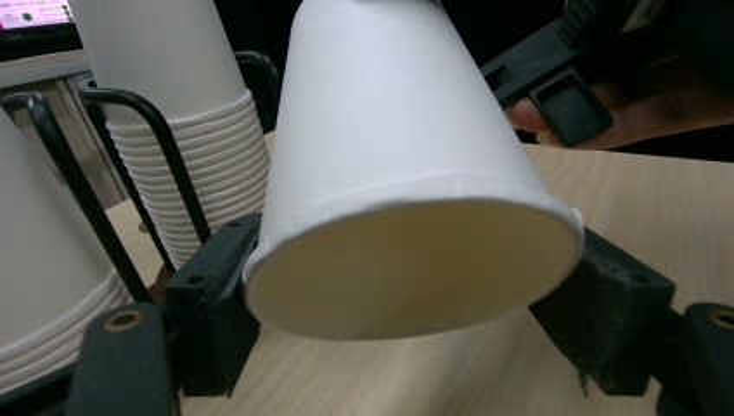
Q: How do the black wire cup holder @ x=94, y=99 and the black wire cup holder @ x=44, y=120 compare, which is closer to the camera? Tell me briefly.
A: I'd say the black wire cup holder @ x=44, y=120.
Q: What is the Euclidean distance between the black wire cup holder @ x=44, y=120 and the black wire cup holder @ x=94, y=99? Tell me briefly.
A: It's about 32 millimetres.
